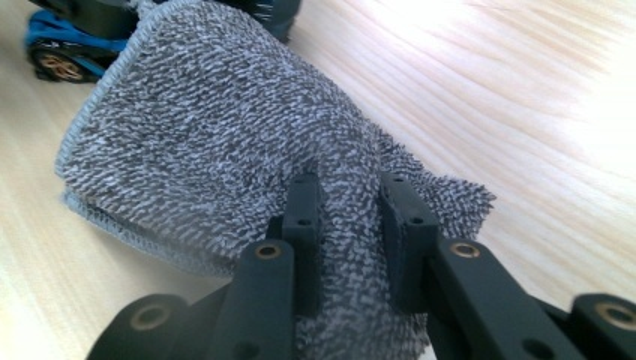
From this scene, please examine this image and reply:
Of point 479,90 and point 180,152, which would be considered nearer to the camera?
point 180,152

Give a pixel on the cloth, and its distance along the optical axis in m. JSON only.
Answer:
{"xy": [209, 135], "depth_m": 0.090}

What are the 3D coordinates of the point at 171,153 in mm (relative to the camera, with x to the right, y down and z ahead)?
(-40, -7, 89)

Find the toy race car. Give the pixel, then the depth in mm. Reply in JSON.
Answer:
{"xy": [57, 63], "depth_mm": 164}

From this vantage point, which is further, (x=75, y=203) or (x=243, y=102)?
(x=75, y=203)

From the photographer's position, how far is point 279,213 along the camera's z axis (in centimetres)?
8.5

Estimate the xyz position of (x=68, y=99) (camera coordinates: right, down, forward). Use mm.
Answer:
(-131, -42, 170)

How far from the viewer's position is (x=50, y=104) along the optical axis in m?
0.169

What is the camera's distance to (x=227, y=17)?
0.101 meters

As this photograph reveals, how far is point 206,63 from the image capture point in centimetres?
9.3

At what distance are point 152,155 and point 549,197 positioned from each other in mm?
150

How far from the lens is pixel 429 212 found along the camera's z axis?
2.98 inches

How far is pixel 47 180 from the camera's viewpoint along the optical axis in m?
0.149

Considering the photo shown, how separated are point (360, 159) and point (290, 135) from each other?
0.021 metres

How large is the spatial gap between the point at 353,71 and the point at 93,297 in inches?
6.05

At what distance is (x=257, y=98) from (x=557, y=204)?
0.419 feet

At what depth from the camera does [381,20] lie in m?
0.187

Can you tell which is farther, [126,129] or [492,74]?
[492,74]

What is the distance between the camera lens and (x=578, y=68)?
6.51 inches
